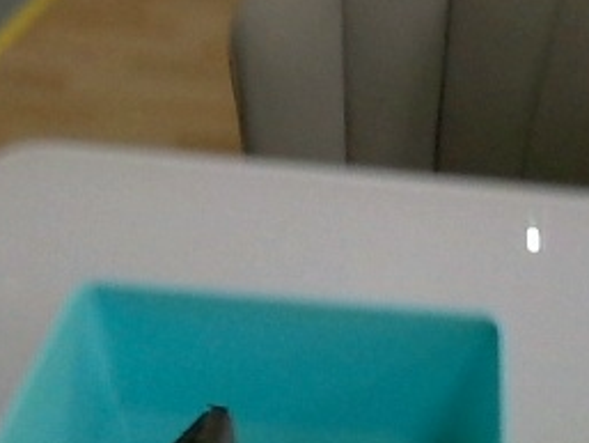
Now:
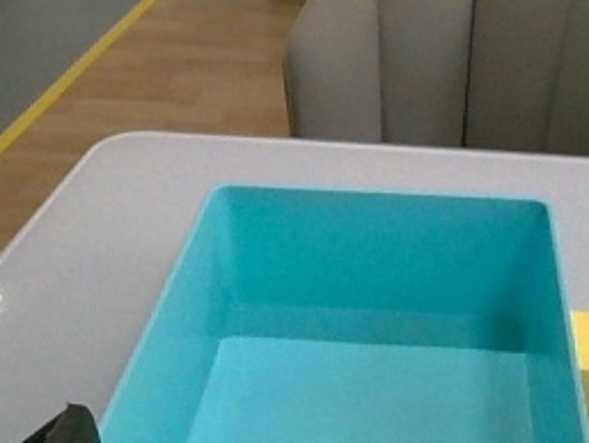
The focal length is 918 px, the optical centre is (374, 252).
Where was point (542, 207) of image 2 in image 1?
[491, 326]
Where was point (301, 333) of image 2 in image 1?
out of view
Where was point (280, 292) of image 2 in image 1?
[173, 401]
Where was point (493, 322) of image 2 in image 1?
out of view
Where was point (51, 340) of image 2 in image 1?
out of view
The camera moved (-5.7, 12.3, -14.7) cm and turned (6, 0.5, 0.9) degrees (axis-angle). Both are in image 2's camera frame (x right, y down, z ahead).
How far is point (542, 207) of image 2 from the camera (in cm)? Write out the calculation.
In image 1: (491, 326)
Lens distortion: small
With the camera's turn undone = (491, 326) rotated by (-6, -0.5, -0.9) degrees = (486, 422)
Disparity in y = 422 - 207 = 215 px
Pixels from centre = 422 - 252 = 170 px
Depth = (focal length * move down - pixels from centre * move ahead) / disparity = (918 * 12.3 - 170 * (-14.7)) / 215 = (11291.4 - (-2499)) / 215 = 13790.4 / 215 = 64.1 cm
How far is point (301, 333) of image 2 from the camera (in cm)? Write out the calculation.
In image 1: out of view, so can't triangulate
Depth ~ 68.2 cm
